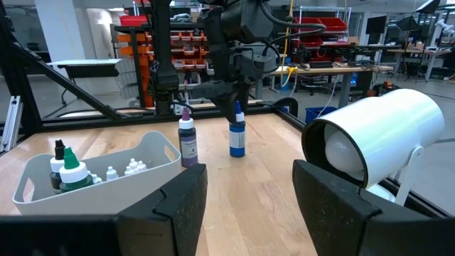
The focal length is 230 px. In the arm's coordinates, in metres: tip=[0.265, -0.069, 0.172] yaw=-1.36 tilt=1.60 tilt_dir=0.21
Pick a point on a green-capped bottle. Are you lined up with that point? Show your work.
Green-capped bottle: pixel (72, 173)
Going straight down, the gripper lands: below the picture
Gap right in the picture ≈ -0.196 m
Gap up in the picture ≈ 0.138 m
Picture right, in the arm's axes = (cos(yaw), sin(yaw)) = (cos(-1.36), sin(-1.36)) = (0.209, -0.978)
Picture up, in the arm's axes = (-sin(yaw), cos(yaw)) = (0.978, 0.209)
Move = gap right × picture right + gap up × picture up = -0.196 × (0.209, -0.978) + 0.138 × (0.978, 0.209) = (0.094, 0.221) m
New position = tip + move = (0.265, -0.069) + (0.094, 0.221) = (0.359, 0.152) m
Length of the move = √(0.094² + 0.221²) = 0.240 m
Lined up (within 0.02 m)? 0.240 ≥ 0.02, so no
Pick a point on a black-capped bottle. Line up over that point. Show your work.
Black-capped bottle: pixel (57, 160)
Going straight down, the gripper lands: below the picture
Gap right in the picture ≈ -0.223 m
Gap up in the picture ≈ 0.154 m
Picture right, in the arm's axes = (cos(yaw), sin(yaw)) = (cos(-1.36), sin(-1.36)) = (0.209, -0.978)
Picture up, in the arm's axes = (-sin(yaw), cos(yaw)) = (0.978, 0.209)
Move = gap right × picture right + gap up × picture up = -0.223 × (0.209, -0.978) + 0.154 × (0.978, 0.209) = (0.104, 0.250) m
New position = tip + move = (0.265, -0.069) + (0.104, 0.250) = (0.369, 0.181) m
Length of the move = √(0.104² + 0.250²) = 0.271 m
Lined up before the move (within 0.02 m)? 0.271 ≥ 0.02, so no
